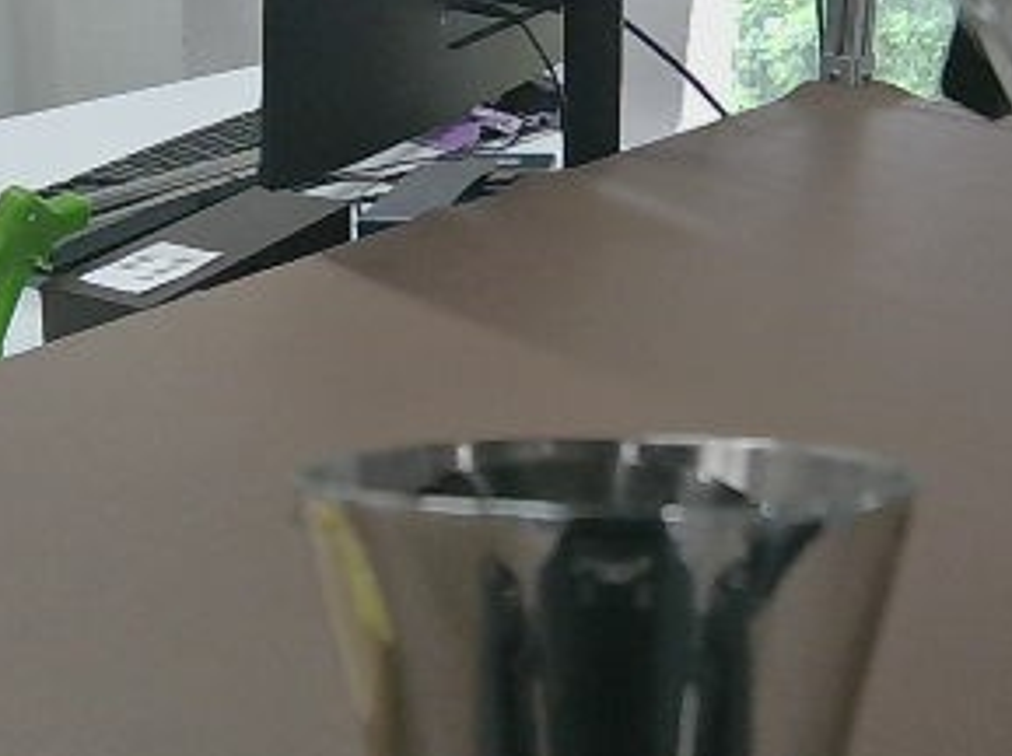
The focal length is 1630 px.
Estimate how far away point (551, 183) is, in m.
1.066
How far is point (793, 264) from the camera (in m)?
0.931
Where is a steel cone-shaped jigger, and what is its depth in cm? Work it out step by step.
Location: (607, 645)
Endpoints: (365, 735), (845, 735)
Apparent size = 845 - 365 = 480 px
Physical size: about 4.3 cm
Depth = focal length * physical size / apparent size = 1630 * 4.3 / 480 = 14.6 cm
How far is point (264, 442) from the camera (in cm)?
70.3
